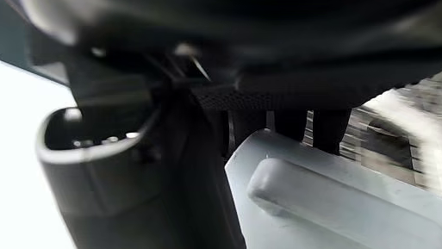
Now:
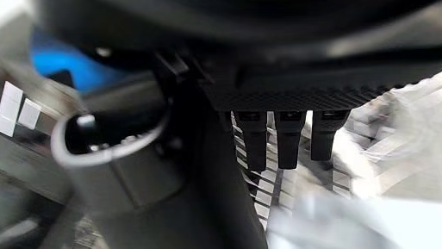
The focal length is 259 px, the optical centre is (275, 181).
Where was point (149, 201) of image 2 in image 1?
on the gripper
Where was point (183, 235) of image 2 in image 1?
on the gripper
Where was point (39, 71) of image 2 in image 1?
moved
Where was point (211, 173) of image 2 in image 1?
on the gripper
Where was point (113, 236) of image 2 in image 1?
on the gripper
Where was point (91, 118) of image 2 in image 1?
on the gripper
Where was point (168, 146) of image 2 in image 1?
on the gripper
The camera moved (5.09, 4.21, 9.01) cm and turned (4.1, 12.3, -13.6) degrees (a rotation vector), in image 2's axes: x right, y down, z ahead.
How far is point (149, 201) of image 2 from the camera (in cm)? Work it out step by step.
Same point in image 1: it moves with the camera, so can't triangulate
Depth by eye ≈ 5.1 cm
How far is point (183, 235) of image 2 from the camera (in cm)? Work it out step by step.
Same point in image 1: it moves with the camera, so can't triangulate
Depth by eye ≈ 5.6 cm
